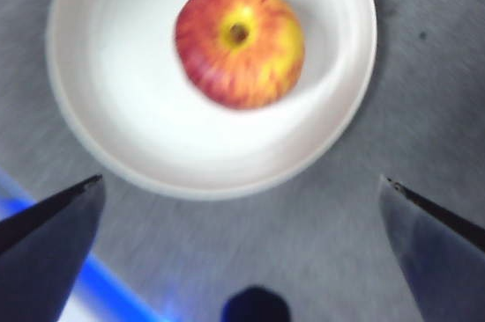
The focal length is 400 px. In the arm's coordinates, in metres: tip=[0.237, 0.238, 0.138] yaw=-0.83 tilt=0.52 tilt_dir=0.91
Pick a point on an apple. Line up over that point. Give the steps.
Apple: at (239, 35)
Where the gripper would land: (266, 176)
Offset right in the picture ~ -0.011 m
Offset up in the picture ~ 0.071 m
Picture right, in the arm's axes = (cos(yaw), sin(yaw)) = (cos(-0.83), sin(-0.83)) = (0.675, -0.738)
Picture up, in the arm's axes = (-sin(yaw), cos(yaw)) = (0.738, 0.675)
Move = offset right * picture right + offset up * picture up = -0.011 * (0.675, -0.738) + 0.071 * (0.738, 0.675) = (0.045, 0.056) m
Target = tip + move = (0.237, 0.238) + (0.045, 0.056) = (0.282, 0.294) m
Length of the move = sqrt(0.045**2 + 0.056**2) = 0.072 m
Already lined up (within 0.02 m)? 0.072 >= 0.02, so no
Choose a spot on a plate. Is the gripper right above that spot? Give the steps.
Plate: at (127, 99)
Where the gripper would land: (266, 176)
Offset right in the picture ~ -0.094 m
Offset up in the picture ~ 0.050 m
Picture right, in the arm's axes = (cos(yaw), sin(yaw)) = (cos(-0.83), sin(-0.83)) = (0.675, -0.738)
Picture up, in the arm's axes = (-sin(yaw), cos(yaw)) = (0.738, 0.675)
Move = offset right * picture right + offset up * picture up = -0.094 * (0.675, -0.738) + 0.050 * (0.738, 0.675) = (-0.027, 0.103) m
Target = tip + move = (0.237, 0.238) + (-0.027, 0.103) = (0.210, 0.341) m
Length of the move = sqrt((-0.027)**2 + 0.103**2) = 0.106 m
Lined up (within 0.02 m)? 0.106 >= 0.02, so no
